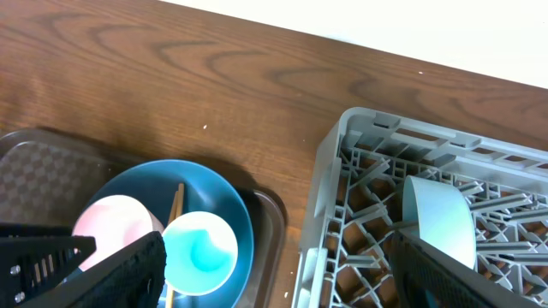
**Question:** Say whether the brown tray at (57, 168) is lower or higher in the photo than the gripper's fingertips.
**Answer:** The brown tray at (57, 168) is higher in the photo.

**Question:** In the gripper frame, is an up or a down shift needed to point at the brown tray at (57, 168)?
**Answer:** It's down in the gripper's frame.

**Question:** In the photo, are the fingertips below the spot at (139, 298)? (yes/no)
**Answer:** No.

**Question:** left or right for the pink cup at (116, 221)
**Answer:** It's left for the pink cup at (116, 221).

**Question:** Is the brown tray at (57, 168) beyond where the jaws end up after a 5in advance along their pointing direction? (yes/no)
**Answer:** yes

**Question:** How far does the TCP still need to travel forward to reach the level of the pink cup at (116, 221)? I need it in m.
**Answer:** Approx. 0.150m.

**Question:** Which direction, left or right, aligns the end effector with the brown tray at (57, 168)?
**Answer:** My answer: left.

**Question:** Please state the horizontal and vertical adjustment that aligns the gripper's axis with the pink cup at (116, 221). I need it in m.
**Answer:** Move the gripper 0.156m left and 0.106m down.

